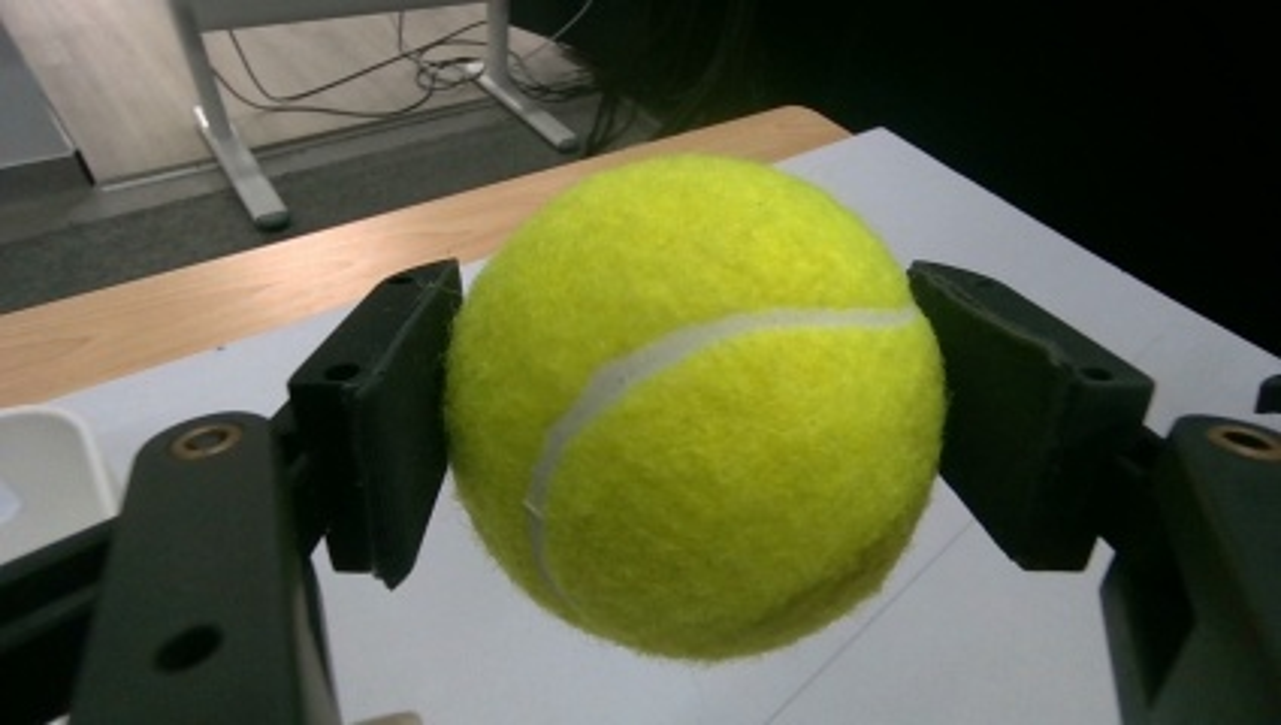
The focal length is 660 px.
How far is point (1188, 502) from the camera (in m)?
0.065
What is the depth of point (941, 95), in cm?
111.9
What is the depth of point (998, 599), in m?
0.307
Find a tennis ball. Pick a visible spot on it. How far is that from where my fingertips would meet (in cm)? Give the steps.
Where the fingertips would meet: pixel (669, 334), depth: about 10.8 cm
Tennis ball: pixel (696, 370), depth: about 7.3 cm
Ahead = object depth - fingertip depth = 7.3 - 10.8 = -3.5 cm
Right of the fingertips: about 0.2 cm
Down from the fingertips: about 0.5 cm
Straight-line distance = sqrt(ahead^2 + right^2 + down^2) = sqrt((-3.5)^2 + 0.2^2 + 0.5^2) = 3.5 cm
